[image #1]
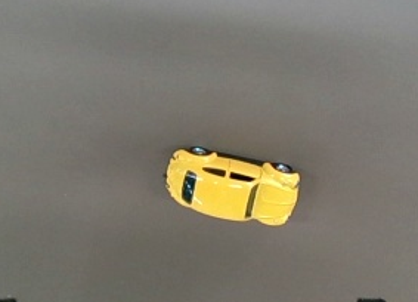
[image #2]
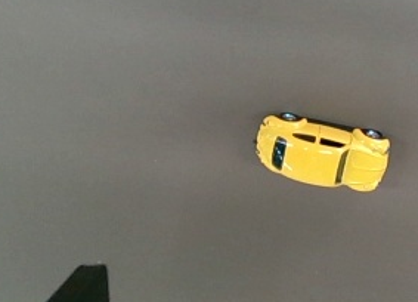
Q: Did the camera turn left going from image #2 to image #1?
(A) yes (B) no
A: B
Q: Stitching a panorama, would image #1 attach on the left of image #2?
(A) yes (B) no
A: B
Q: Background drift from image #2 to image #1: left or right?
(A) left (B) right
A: A
